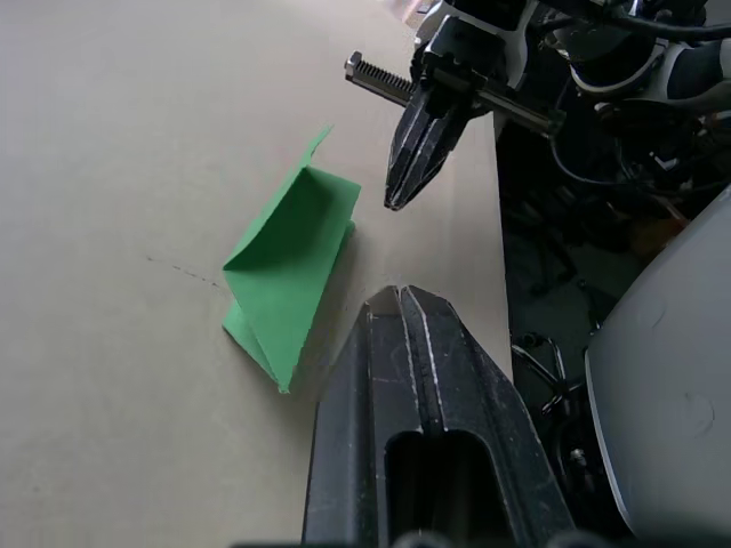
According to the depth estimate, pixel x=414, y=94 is 22.6 cm from the camera.
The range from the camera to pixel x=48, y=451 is 12.1 cm.
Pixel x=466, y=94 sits 22.0 cm from the camera.
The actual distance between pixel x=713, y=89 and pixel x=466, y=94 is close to 18.1 cm.
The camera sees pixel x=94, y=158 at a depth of 18.6 cm.
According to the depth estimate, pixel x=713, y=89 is 27.9 cm from the camera.
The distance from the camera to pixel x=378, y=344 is 6.9 cm.
